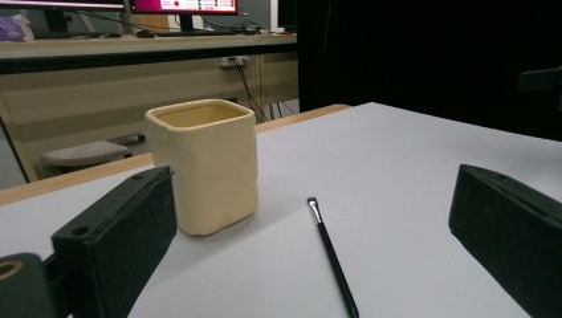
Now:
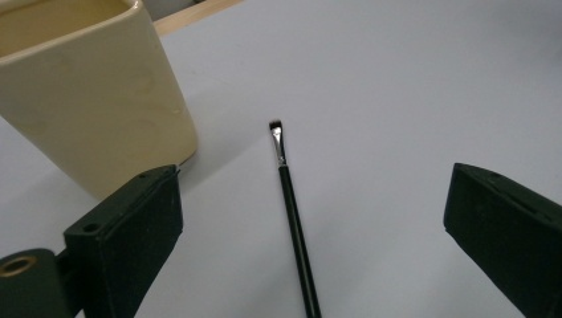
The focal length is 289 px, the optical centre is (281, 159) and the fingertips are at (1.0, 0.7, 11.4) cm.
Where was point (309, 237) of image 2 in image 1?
[344, 267]
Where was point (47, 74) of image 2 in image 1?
[207, 138]
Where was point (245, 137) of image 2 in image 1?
[289, 206]
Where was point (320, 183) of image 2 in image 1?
[348, 234]
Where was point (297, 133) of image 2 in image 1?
[327, 205]
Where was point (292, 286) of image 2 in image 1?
[334, 294]
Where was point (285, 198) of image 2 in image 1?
[324, 243]
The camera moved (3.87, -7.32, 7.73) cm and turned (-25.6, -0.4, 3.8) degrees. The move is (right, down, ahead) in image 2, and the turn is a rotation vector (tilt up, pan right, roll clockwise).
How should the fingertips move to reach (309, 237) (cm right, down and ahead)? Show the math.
Same point in image 1: (344, 267)
Lens distortion: small
With the camera's turn undone = (344, 267) rotated by (25.6, 0.4, -3.8) degrees = (345, 129)
Shift in y = 129 - 237 = -108 px
Pixels from centre = 129 - 159 = -30 px
Depth = (focal length · move down - pixels from centre · move ahead) / shift = (289 · (-7.32) - (-30) · 7.73) / (-108) = (-2115.48 - (-231.9)) / (-108) = -1883.58 / (-108) = 17.4 cm
Right of the camera = (x - centre x) · depth / focal length = (309 - 281) · 17.4 / 289 = 1.7 cm
Down from the camera = (y - centre y) · depth / focal length = (237 - 159) · 17.4 / 289 = 4.7 cm
Offset = (right, down, depth) - fingertips = (1.7, 4.7, 17.4) - (1.0, 0.7, 11.4) = (0.7, 4.0, 6.0) cm
Between the fingers? no
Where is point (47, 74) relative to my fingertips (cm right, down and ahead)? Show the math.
Same point in image 1: (207, 138)
Lens distortion: small
With the camera's turn undone = (207, 138) rotated by (25.6, 0.4, -3.8) degrees = (193, 0)
Shift in x = 193 - 47 = 146 px
Pixels from centre = 193 - 281 = -88 px
Depth = (focal length · move right - pixels from centre · move ahead) / shift = (289 · 3.87 - (-88) · 7.73) / 146 = (1118.43 - (-680.24)) / 146 = 1798.67 / 146 = 12.3 cm
Right of the camera = (x - centre x) · depth / focal length = (47 - 281) · 12.3 / 289 = -10.0 cm
Down from the camera = (y - centre y) · depth / focal length = (74 - 159) · 12.3 / 289 = -3.6 cm
Offset = (right, down, depth) - fingertips = (-10.0, -3.6, 12.3) - (1.0, 0.7, 11.4) = (-11.0, -4.3, 0.9) cm
Between the fingers? no
